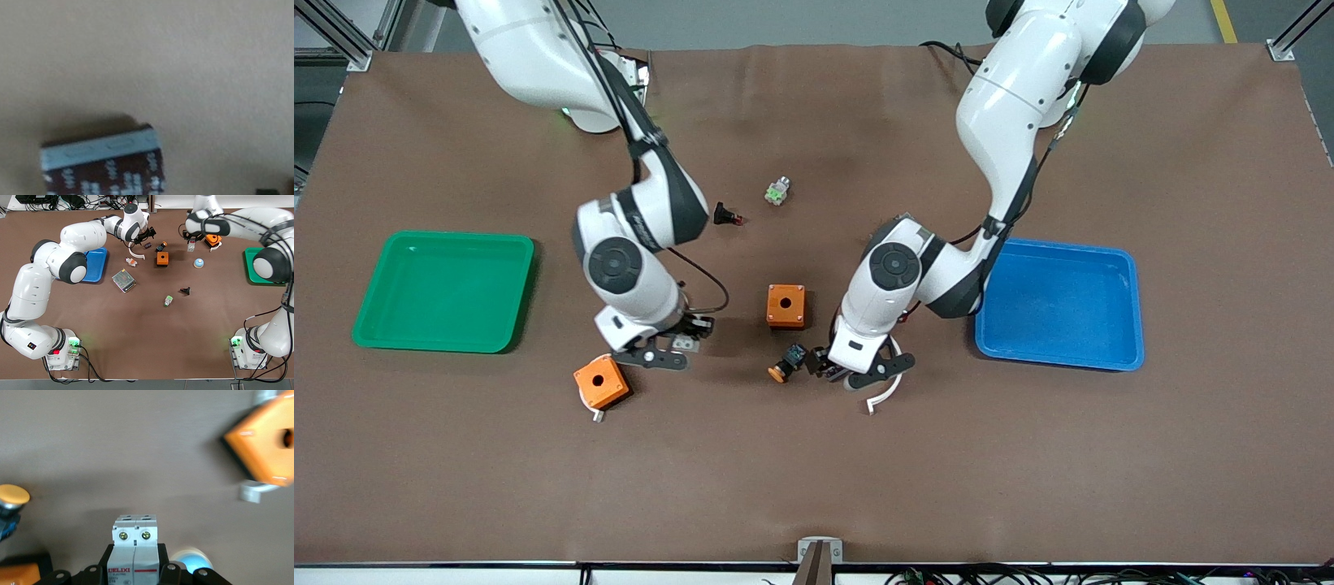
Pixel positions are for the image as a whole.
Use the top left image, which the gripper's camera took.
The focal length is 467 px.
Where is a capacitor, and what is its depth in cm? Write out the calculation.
Location: (103, 170)
Endpoints: (44, 182), (162, 158)
Span in pixels = sqrt((162 - 44)^2 + (182 - 158)^2) = 120 px
Real span: about 4.6 cm
Depth = focal length * real span / span in pixels = 467 * 4.6 / 120 = 17.9 cm
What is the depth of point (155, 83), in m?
0.206
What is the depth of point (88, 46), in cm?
19.8
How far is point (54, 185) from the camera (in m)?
0.174
